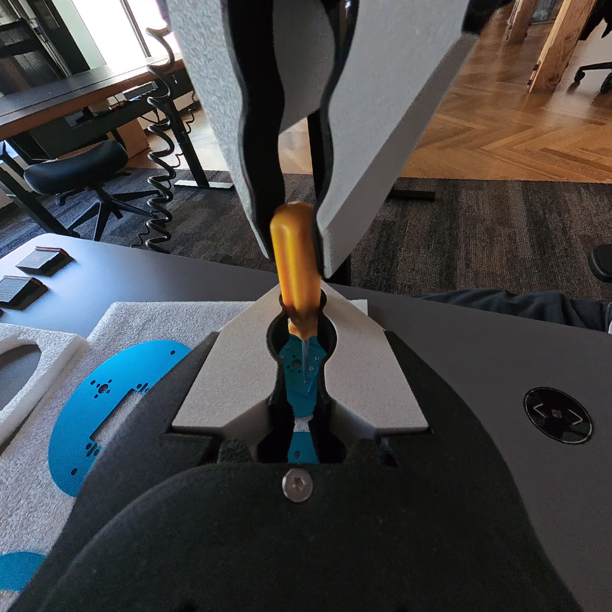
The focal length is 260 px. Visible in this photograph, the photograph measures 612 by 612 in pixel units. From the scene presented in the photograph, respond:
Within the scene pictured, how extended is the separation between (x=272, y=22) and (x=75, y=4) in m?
4.472

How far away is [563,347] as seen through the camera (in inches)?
7.49

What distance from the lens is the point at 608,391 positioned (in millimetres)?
168

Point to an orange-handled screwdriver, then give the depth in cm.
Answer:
(295, 258), 8.8 cm

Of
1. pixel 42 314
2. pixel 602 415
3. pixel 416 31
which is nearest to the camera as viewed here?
pixel 416 31

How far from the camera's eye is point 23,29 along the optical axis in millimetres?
1341

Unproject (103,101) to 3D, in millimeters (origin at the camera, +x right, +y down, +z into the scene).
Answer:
(-848, -853, 1073)

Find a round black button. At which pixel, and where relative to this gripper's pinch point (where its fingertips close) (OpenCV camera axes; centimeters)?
(558,415), offset (16.1, 8.4, 1.1)

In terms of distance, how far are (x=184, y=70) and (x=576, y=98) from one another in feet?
10.032

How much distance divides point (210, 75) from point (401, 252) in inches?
53.27

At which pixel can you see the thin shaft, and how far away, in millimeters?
[306,360], 177 millimeters

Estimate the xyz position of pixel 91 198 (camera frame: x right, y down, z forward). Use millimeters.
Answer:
(-1907, -959, 2281)

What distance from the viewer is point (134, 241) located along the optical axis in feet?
5.601

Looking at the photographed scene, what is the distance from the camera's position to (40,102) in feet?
3.216

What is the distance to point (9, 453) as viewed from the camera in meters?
0.197

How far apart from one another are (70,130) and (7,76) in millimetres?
1004

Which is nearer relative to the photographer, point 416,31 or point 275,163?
point 416,31

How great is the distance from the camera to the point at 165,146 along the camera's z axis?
288.0cm

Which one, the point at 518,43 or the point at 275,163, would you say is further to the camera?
the point at 518,43

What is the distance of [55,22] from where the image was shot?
2.380 metres
